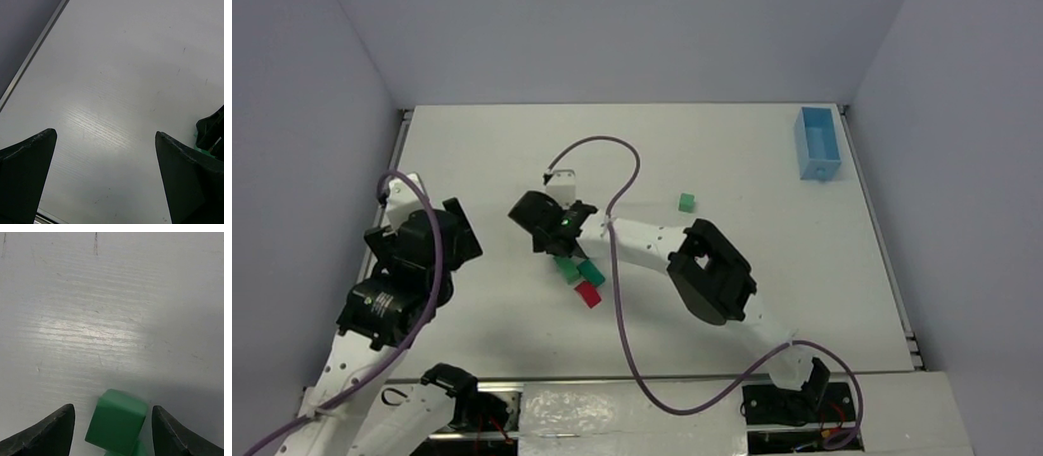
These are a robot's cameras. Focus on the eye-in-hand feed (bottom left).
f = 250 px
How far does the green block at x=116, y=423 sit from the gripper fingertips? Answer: 0.8 cm
